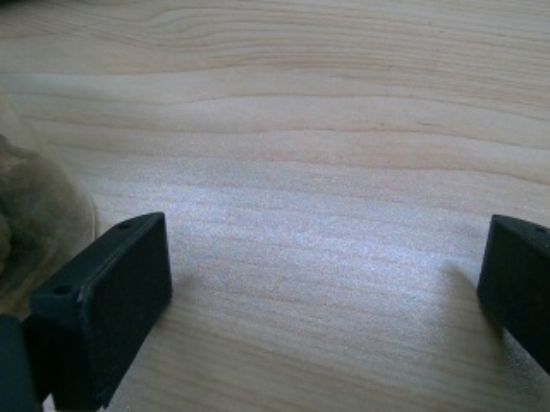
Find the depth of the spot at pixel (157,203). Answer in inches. Its depth is about 4.6 inches.
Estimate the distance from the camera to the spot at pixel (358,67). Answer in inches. It's 5.5 inches away.
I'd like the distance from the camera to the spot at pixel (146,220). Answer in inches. I'd say 3.2 inches.
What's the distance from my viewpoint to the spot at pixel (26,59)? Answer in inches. Depth: 5.9 inches.
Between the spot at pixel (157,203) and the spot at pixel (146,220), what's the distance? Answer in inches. I get 1.5 inches.
